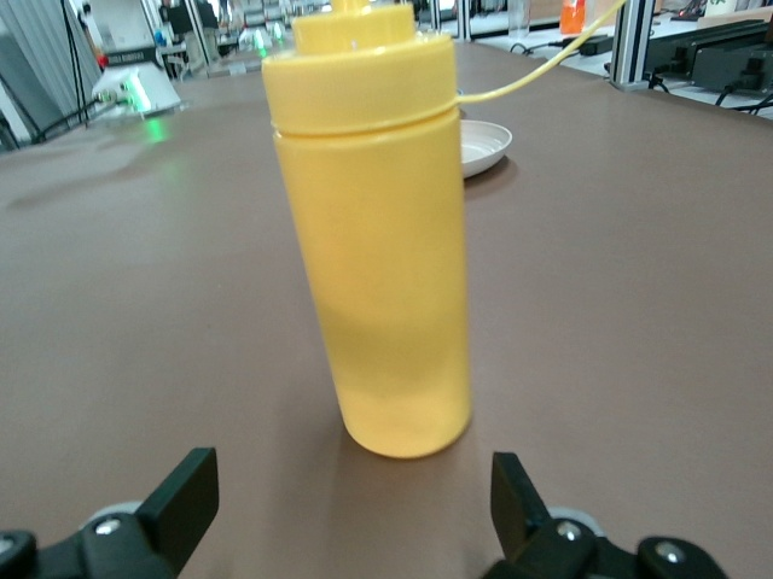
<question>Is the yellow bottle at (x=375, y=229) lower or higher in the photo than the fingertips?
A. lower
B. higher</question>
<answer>B.</answer>
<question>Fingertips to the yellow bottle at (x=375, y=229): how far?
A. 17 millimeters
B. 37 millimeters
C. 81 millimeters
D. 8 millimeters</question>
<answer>C.</answer>
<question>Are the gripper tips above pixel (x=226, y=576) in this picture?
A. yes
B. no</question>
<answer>A.</answer>
